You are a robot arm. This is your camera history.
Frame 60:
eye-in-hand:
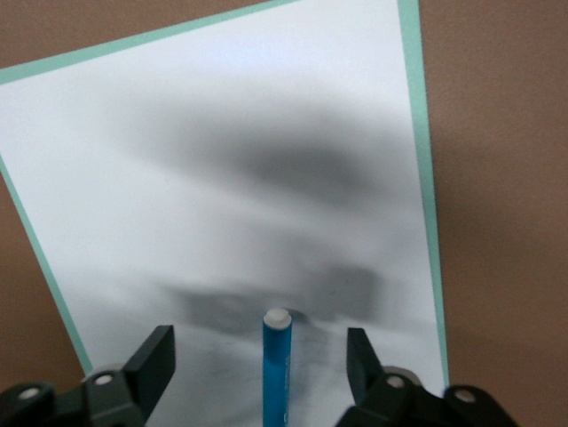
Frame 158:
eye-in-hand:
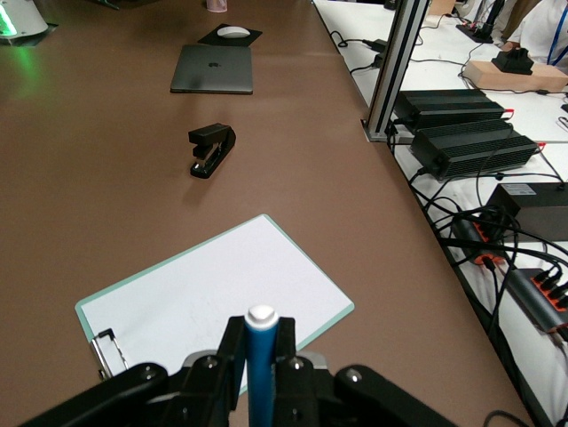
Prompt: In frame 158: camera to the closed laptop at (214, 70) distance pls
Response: 38.2 in.

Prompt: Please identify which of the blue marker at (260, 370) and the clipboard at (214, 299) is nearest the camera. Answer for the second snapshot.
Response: The blue marker.

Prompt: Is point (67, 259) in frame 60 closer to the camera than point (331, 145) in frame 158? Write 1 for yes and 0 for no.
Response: 1

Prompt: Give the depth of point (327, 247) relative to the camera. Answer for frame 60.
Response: 7.1 in.

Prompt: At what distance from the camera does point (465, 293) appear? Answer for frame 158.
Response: 20.3 in.

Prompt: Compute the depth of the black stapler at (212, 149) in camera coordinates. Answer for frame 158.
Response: 26.0 in.

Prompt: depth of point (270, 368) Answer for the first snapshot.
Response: 7.4 in.

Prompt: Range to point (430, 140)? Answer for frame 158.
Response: 28.4 in.

